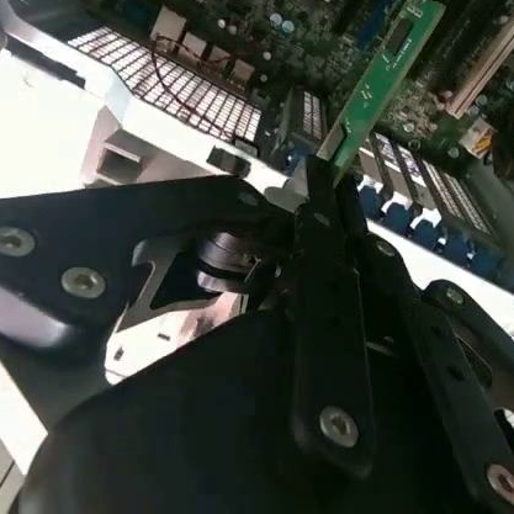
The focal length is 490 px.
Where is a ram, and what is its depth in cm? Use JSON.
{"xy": [381, 73], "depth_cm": 15.6}
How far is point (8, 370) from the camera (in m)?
0.067
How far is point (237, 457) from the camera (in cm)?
6.3
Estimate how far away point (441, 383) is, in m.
0.081
